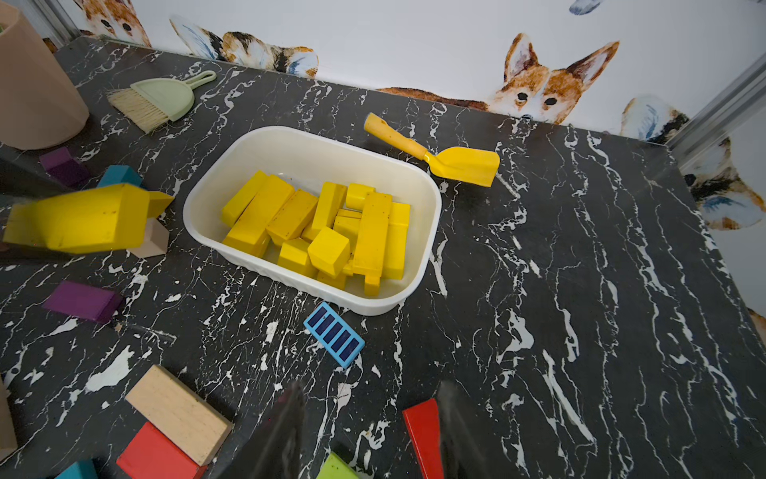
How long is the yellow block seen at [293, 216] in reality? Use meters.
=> 0.063 m
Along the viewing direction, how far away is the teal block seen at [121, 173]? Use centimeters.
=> 33.0 cm
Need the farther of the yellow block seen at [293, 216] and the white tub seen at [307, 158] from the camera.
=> The white tub
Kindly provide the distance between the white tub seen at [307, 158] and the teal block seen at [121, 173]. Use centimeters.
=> 22.8 cm
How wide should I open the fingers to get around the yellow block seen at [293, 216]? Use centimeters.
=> 3.2 cm
